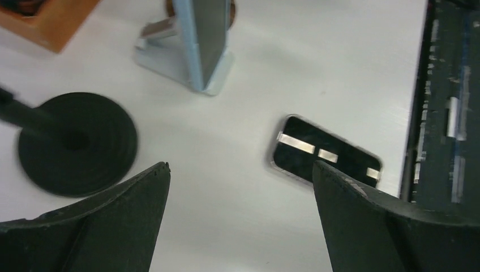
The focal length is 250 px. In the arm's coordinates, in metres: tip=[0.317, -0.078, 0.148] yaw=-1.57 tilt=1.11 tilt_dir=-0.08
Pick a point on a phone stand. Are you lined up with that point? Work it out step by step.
Phone stand: at (164, 53)
Where the gripper would land if it went straight down: (221, 179)
Offset right in the image ≈ -0.074 m
Offset up in the image ≈ 0.153 m
Image right, in the arm's axes = (cos(yaw), sin(yaw)) = (cos(-1.57), sin(-1.57)) = (0.001, -1.000)
Image up, in the arm's axes = (-sin(yaw), cos(yaw)) = (1.000, 0.001)
Move = offset right × image right + offset up × image up = -0.074 × (0.001, -1.000) + 0.153 × (1.000, 0.001) = (0.153, 0.074) m
New position = tip + move = (0.317, -0.078) + (0.153, 0.074) = (0.470, -0.004) m
Length of the move = √(0.153² + 0.074²) = 0.170 m
Lined up (within 0.02 m)? 0.170 ≥ 0.02, so no
